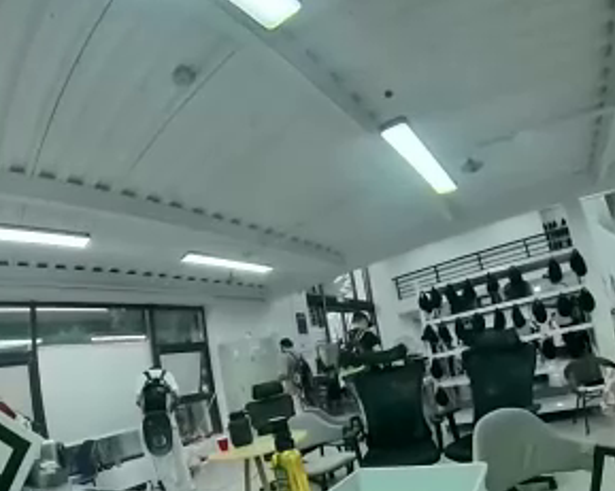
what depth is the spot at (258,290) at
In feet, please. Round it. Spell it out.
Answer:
Fifteen feet.
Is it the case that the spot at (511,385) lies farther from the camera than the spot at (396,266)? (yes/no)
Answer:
No.
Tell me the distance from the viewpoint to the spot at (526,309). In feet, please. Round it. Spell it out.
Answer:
Nine feet.
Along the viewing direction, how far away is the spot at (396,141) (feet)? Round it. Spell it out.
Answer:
Seven feet.
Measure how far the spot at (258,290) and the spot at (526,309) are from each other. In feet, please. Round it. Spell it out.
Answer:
Twelve feet.
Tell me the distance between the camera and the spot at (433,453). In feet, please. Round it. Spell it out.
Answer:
Five feet.
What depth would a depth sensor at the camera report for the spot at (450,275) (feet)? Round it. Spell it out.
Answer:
Fourteen feet.
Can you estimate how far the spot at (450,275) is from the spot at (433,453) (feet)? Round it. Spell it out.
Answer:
Eleven feet.
